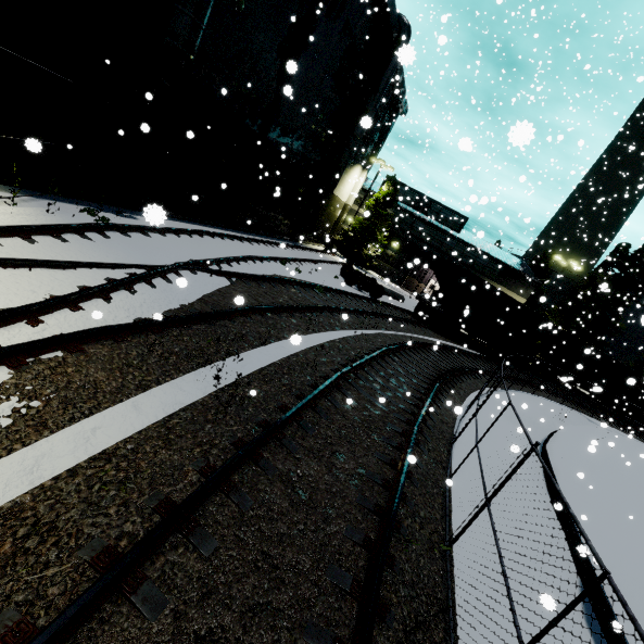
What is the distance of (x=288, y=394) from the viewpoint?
6601 mm

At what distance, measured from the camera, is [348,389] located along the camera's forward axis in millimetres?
8186

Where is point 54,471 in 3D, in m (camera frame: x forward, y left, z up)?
(3.47, 2.63, -1.48)

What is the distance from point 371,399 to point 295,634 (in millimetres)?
5570

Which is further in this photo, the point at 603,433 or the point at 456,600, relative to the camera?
the point at 603,433

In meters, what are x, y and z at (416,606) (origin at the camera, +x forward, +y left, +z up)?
(3.94, -1.09, -3.27)

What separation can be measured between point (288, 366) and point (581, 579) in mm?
6912

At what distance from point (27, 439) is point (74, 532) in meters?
1.23

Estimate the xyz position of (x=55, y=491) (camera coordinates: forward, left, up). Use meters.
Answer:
(3.27, 2.47, -1.58)

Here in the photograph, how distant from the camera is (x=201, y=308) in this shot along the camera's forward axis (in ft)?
26.6

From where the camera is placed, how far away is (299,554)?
149 inches

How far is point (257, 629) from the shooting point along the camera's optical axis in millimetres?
2975

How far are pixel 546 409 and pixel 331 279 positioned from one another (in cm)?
1421

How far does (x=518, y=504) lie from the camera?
7.57 meters

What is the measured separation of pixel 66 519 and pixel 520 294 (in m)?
41.0

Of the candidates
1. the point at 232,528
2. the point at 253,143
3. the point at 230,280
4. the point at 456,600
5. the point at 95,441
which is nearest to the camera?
the point at 232,528

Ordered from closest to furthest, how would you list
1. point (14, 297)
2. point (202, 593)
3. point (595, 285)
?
point (202, 593) → point (14, 297) → point (595, 285)

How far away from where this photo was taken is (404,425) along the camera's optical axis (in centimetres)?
795

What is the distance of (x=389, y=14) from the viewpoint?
20996mm

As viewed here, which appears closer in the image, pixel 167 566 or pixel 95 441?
pixel 167 566

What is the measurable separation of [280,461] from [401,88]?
33967 mm

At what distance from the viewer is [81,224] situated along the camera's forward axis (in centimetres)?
824

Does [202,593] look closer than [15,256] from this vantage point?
Yes
